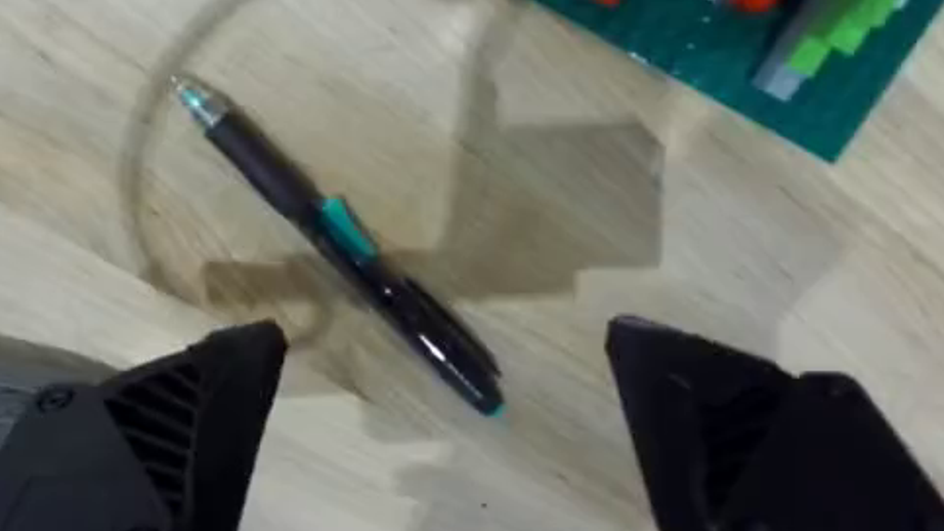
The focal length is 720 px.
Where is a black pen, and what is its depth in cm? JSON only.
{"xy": [421, 319], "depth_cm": 22.8}
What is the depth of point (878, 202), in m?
0.228
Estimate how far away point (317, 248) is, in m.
0.222
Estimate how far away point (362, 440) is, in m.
0.253
